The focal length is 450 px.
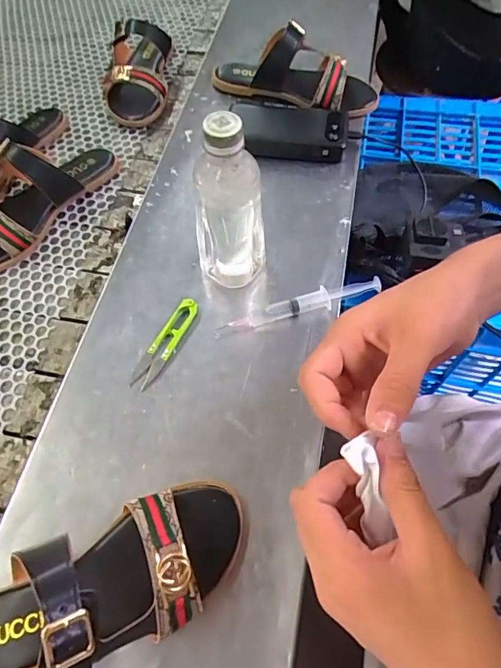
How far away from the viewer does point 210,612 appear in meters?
0.33

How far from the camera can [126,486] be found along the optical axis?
0.38 m

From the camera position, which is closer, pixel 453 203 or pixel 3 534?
pixel 3 534

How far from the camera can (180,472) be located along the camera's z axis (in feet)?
1.24

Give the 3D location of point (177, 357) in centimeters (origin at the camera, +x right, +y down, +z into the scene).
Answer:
(-7.0, 2.2, 43.1)

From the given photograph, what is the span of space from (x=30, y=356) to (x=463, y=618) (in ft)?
1.41

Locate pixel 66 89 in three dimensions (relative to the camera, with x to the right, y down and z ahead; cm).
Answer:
(-28.7, -38.2, 69.8)

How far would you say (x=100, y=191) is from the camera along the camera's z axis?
1.899 feet

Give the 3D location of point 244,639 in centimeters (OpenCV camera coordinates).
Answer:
(-0.5, 21.9, 32.1)

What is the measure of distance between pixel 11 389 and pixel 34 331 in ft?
0.22

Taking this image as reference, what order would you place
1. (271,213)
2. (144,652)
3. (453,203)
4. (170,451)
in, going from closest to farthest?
(144,652), (170,451), (271,213), (453,203)

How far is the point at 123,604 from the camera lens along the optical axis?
0.34 meters

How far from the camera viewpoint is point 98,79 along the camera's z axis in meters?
0.70

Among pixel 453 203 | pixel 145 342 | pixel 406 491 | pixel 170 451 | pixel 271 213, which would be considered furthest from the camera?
pixel 453 203

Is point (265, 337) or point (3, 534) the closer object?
point (3, 534)

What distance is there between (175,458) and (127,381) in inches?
3.43

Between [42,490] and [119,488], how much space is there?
62 mm

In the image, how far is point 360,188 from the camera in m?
0.66

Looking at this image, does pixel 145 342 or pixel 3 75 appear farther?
pixel 3 75

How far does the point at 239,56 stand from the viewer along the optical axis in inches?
27.64

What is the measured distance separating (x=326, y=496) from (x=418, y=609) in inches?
2.46

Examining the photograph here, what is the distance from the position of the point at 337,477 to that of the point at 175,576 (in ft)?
0.46

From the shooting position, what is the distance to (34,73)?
71.3 centimetres
